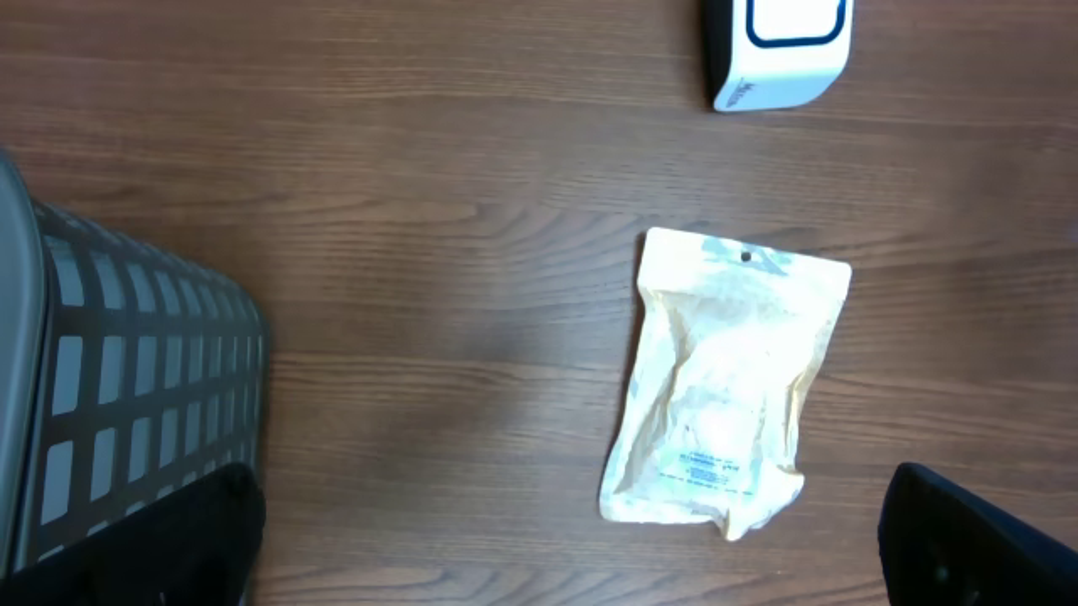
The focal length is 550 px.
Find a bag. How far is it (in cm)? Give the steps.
Location: (743, 300)
Edges: (701, 520), (749, 245)
Apparent span = √((749 − 701)² + (520 − 245)²) = 279 px
Physical span ≈ 21.6 cm
Depth = focal length × physical span / apparent span = 550 × 21.6 / 279 = 42.6 cm
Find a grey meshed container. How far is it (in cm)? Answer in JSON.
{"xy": [132, 330], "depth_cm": 22.1}
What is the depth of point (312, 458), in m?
0.418
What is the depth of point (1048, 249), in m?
0.464
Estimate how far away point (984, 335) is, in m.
0.458
